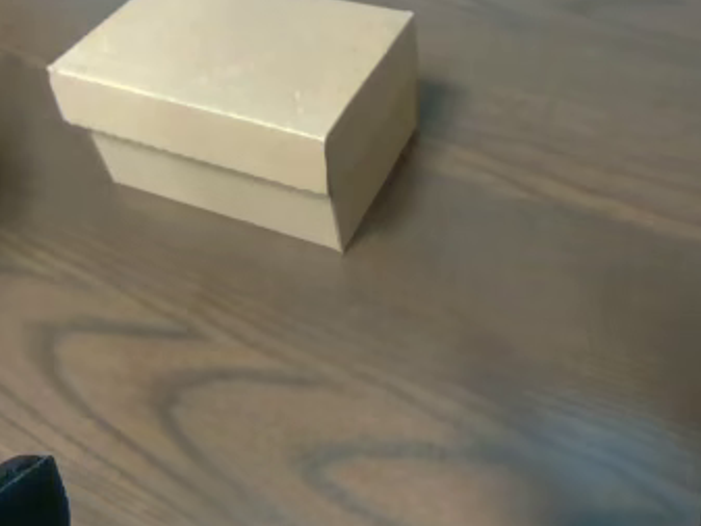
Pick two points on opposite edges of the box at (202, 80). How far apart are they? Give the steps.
True size ≈ 22.8 cm
Edges: (75, 43), (407, 141)
Size in pixels = √((407 - 75)² + (141 - 43)²) = 346 px
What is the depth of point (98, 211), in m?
0.488
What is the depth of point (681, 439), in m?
0.354
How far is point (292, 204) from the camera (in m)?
0.427
